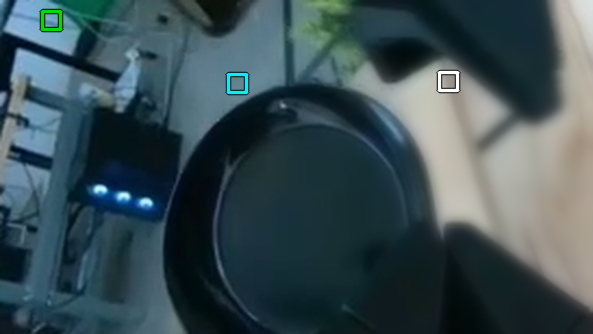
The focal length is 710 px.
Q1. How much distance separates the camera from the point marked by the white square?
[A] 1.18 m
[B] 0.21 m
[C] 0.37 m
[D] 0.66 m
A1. D

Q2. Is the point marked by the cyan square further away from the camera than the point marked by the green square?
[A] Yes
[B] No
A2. B

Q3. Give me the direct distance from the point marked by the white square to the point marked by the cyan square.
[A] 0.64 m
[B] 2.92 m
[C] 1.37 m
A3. B

